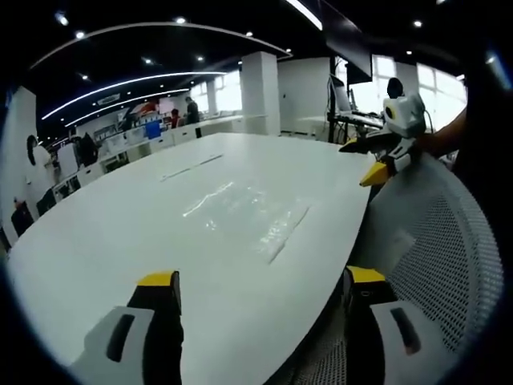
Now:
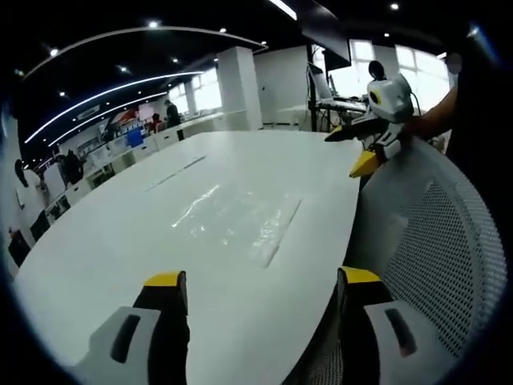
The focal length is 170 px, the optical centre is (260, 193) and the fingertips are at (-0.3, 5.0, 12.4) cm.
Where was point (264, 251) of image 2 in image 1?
[270, 248]
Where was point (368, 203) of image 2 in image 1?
[375, 212]
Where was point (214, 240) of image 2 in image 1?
[222, 235]
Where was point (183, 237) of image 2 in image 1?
[192, 229]
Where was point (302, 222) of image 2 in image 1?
[310, 226]
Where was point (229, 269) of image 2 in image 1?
[234, 262]
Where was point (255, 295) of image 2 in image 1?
[257, 290]
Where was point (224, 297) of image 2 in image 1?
[226, 291]
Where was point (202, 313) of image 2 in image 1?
[203, 305]
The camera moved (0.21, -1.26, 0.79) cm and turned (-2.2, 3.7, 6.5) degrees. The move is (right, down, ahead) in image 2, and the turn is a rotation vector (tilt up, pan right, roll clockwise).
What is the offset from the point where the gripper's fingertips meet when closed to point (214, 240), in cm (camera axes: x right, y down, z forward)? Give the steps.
Match in image 1: (222, 235)
Lens distortion: small
With the camera's turn undone = (222, 235) rotated by (2.2, -3.7, -6.5) degrees = (215, 233)
Parallax in y = 233 - 240 = -7 px, too small to triangulate
Estimated depth ~ 27.8 cm
Right of the camera ~ -8.0 cm
Down from the camera ~ 8.0 cm
Offset = (right, down, depth) - fingertips = (-8.0, 8.0, 27.8) - (-0.3, 5.0, 12.4) = (-7.7, 3.0, 15.4) cm
Between the fingers? no
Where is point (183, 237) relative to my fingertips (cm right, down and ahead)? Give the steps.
Match in image 1: (192, 229)
Lens distortion: small
With the camera's turn undone = (192, 229) rotated by (2.2, -3.7, -6.5) degrees = (184, 231)
Parallax in y = 231 - 237 = -6 px, too small to triangulate
Estimated depth ~ 28.9 cm
Right of the camera ~ -14.5 cm
Down from the camera ~ 8.3 cm
Offset = (right, down, depth) - fingertips = (-14.5, 8.3, 28.9) - (-0.3, 5.0, 12.4) = (-14.2, 3.3, 16.5) cm
Between the fingers? no
